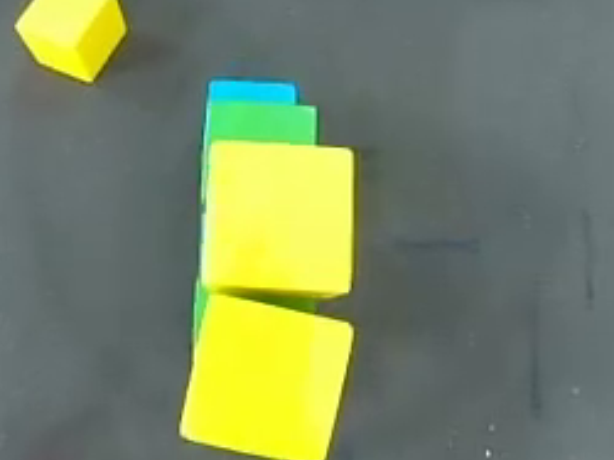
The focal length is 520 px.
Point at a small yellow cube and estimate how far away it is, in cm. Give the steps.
Pixel: (278, 198)
Edge pixels: (275, 292), (284, 142)
Apparent size = sqrt((284 - 275)^2 + (292 - 142)^2) = 150 px
True size: about 3.0 cm
Depth = focal length * true size / apparent size = 520 * 3.0 / 150 = 10.4 cm
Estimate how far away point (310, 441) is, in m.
0.099
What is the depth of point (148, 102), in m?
0.194
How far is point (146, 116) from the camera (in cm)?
19.3
